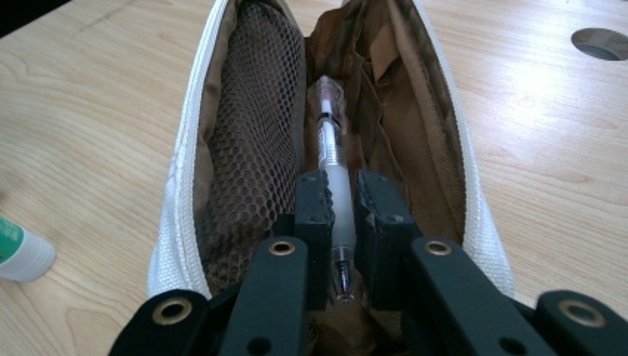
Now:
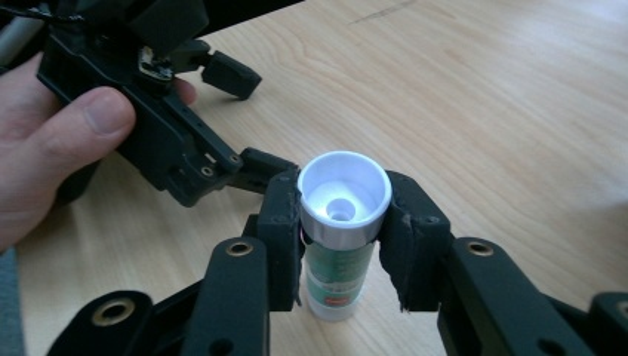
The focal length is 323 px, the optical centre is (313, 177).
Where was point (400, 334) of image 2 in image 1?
[88, 266]
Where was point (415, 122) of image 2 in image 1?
[122, 103]
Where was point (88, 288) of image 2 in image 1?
out of view
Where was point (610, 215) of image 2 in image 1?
hidden
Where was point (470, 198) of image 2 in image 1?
[158, 147]
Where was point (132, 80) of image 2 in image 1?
moved
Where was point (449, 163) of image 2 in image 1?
[146, 127]
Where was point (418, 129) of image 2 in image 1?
[124, 108]
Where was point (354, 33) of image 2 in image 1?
[79, 41]
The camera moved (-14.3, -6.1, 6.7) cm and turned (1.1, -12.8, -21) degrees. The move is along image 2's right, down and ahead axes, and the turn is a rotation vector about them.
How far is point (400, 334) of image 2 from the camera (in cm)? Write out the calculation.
Same point in image 1: (88, 266)
Lens distortion: small
With the camera's turn undone = (88, 266) rotated by (-1.1, 12.8, 21) degrees = (165, 197)
Disparity in x = 165 − 400 = -235 px
Pixels from centre = 165 − 313 = -148 px
Depth = (focal length × move right − pixels from centre × move ahead) ÷ disparity = (323 × (-14.3) − (-148) × 6.7) ÷ (-235) = (-4618.9 − (-991.6)) ÷ (-235) = -3627.3 ÷ (-235) = 15.4 cm
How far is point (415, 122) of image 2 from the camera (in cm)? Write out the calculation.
Same point in image 1: (122, 103)
Lens distortion: small
With the camera's turn undone = (122, 103) rotated by (-1.1, 12.8, 21) degrees = (242, 70)
Disparity in x = 242 − 415 = -173 px
Pixels from centre = 242 − 313 = -71 px
Depth = (focal length × move right − pixels from centre × move ahead) ÷ disparity = (323 × (-14.3) − (-71) × 6.7) ÷ (-173) = (-4618.9 − (-475.7)) ÷ (-173) = -4143.2 ÷ (-173) = 23.9 cm
